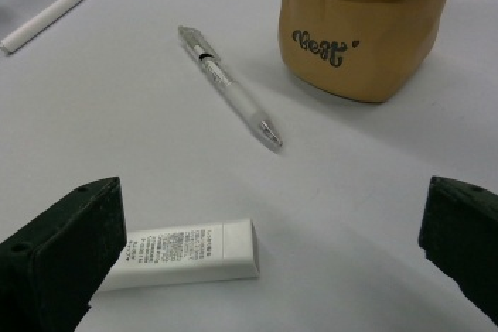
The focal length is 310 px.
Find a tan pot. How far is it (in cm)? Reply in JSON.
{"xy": [357, 40], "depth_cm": 13.9}
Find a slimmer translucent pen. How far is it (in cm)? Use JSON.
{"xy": [239, 99], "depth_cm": 18.5}
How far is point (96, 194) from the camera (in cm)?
7.7
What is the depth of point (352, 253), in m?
0.126
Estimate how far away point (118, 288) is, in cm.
13.6
